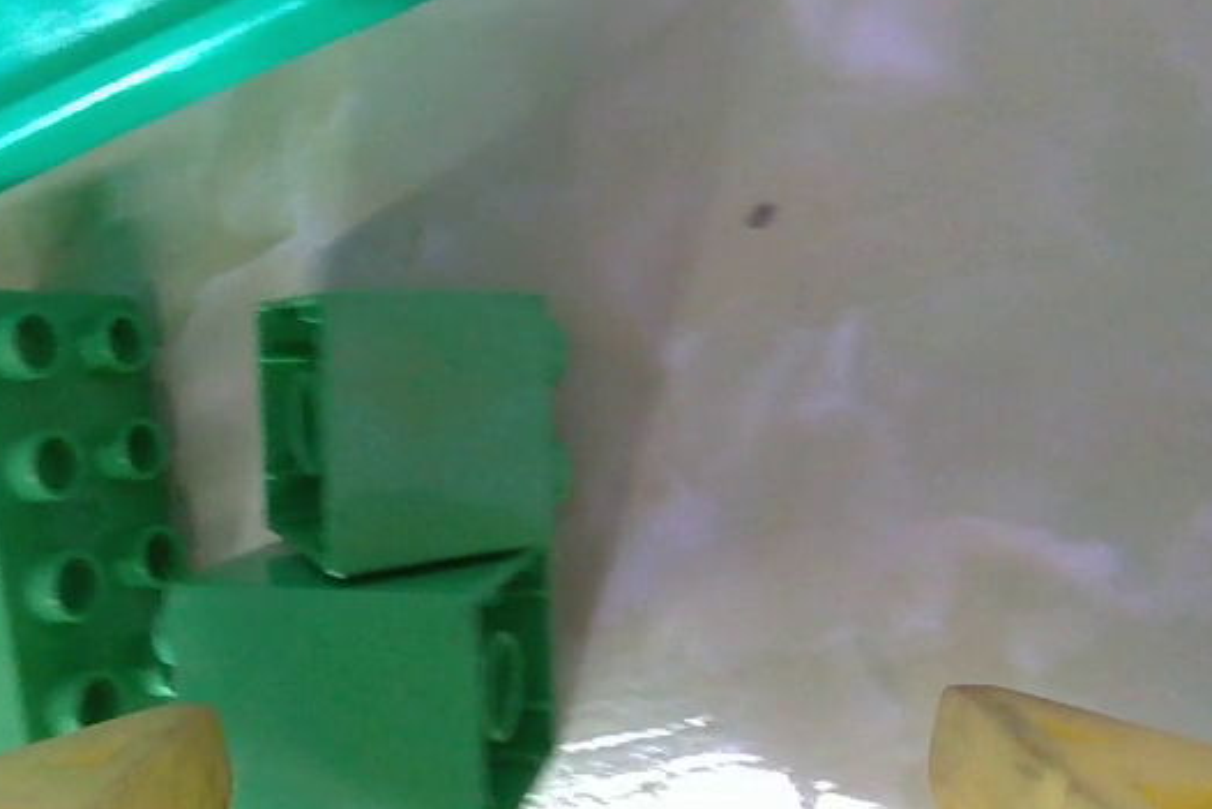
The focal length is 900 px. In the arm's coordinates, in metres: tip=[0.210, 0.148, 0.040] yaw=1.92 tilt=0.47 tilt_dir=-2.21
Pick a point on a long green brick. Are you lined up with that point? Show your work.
Long green brick: pixel (14, 503)
Spot straight below the gripper: (639, 643)
Gap right in the picture ≈ -0.075 m
Gap up in the picture ≈ 0.023 m
Picture right, in the arm's axes = (cos(yaw), sin(yaw)) = (cos(1.92), sin(1.92)) = (-0.342, 0.940)
Picture up, in the arm's axes = (-sin(yaw), cos(yaw)) = (-0.940, -0.342)
Move = gap right × picture right + gap up × picture up = -0.075 × (-0.342, 0.940) + 0.023 × (-0.940, -0.342) = (0.004, -0.078) m
Target = tip + move = (0.210, 0.148) + (0.004, -0.078) = (0.214, 0.070) m
Length of the move = √(0.004² + (-0.078)²) = 0.078 m
Lined up (within 0.02 m)? 0.078 ≥ 0.02, so no
